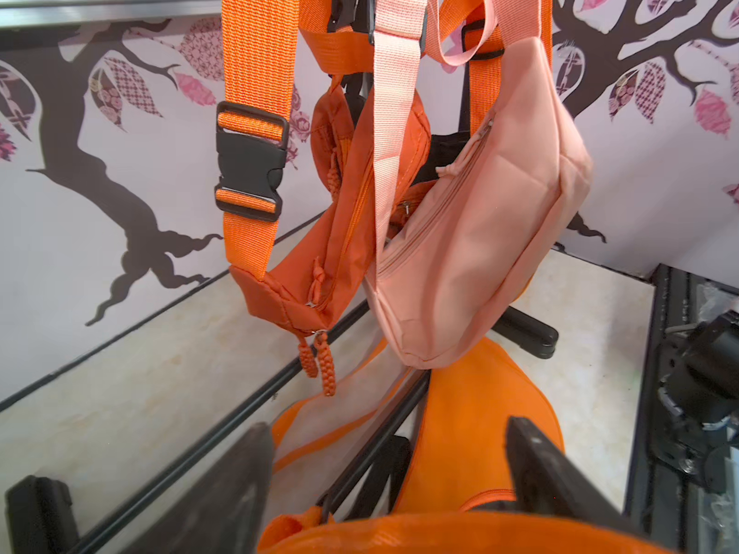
Operator: which is nearer, pixel (98, 492) or pixel (230, 514)
Robot: Between pixel (98, 492) and pixel (230, 514), the one that comes first in depth is pixel (230, 514).
Operator: Find the depth of pixel (531, 477). (in m)
Robot: Pixel (531, 477) sits 0.067 metres from the camera.
Operator: which one is more distant pixel (628, 107) or pixel (500, 219)
Robot: Looking at pixel (628, 107) and pixel (500, 219), the one further back is pixel (628, 107).
Operator: How far does the camera sit from pixel (686, 417)? (in m)
Robot: The depth of pixel (686, 417) is 0.378 metres.
Operator: How far is pixel (230, 514) to pixel (686, 417)? (in m)
Robot: The straight-line distance between pixel (230, 514) and pixel (686, 417) is 0.540 metres.
Operator: What's the range from the camera to pixel (78, 520)? (in m)
Robot: Judging by eye, pixel (78, 520) is 0.368 metres from the camera.
Operator: Can you measure pixel (98, 492) to pixel (500, 219)? (in m)
Robot: The distance from pixel (98, 492) to pixel (500, 219) is 0.527 metres.
